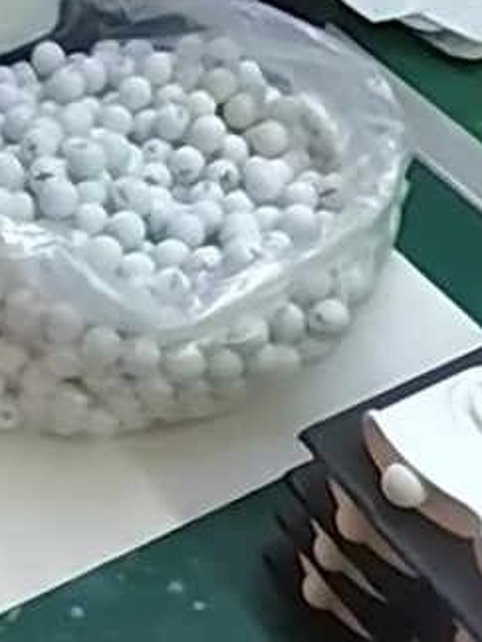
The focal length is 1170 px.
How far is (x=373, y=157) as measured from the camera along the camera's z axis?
0.506 metres

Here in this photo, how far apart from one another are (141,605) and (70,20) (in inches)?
11.66

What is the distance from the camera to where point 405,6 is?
770 mm

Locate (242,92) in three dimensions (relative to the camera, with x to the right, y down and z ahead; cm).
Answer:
(0.0, -10.6, 57.4)

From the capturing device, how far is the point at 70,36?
0.601 meters

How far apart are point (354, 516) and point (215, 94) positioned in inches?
9.18

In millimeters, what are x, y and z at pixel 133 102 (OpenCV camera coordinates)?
(-52, -103, 573)

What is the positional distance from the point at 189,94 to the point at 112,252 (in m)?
0.119

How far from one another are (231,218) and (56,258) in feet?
0.334

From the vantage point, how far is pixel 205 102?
22.17 inches

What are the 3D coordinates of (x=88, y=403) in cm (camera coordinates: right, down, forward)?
(-6.4, 3.5, 49.0)

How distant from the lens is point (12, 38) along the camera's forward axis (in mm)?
577

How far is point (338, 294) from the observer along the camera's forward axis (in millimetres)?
507

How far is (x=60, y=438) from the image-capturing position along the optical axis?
0.507 m

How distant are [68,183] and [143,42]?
11.8 cm

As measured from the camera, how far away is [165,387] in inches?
18.92

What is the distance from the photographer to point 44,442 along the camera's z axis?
50.6 centimetres
